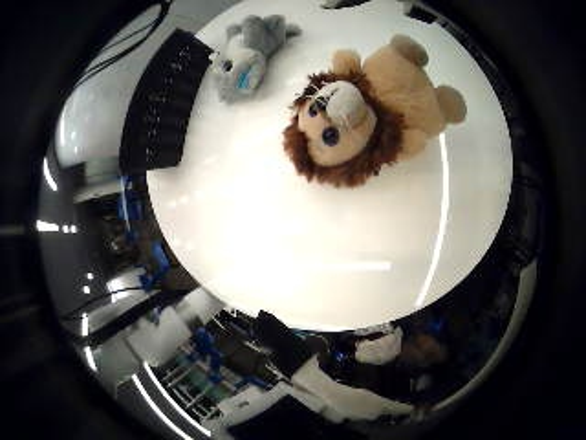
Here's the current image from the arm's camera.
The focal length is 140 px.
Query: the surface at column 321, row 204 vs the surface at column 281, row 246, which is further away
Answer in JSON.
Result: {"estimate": "surface at column 281, row 246"}
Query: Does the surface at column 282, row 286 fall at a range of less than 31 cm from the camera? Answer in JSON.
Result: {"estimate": true}
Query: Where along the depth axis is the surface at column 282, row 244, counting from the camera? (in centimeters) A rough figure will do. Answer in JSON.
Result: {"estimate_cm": 19}
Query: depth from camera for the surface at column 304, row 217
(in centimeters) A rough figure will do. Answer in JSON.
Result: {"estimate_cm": 17}
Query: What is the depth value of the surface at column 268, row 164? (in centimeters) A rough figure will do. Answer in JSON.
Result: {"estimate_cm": 17}
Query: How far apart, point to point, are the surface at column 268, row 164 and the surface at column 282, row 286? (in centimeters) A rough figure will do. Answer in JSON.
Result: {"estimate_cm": 18}
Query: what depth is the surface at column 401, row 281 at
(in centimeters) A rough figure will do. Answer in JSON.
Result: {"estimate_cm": 13}
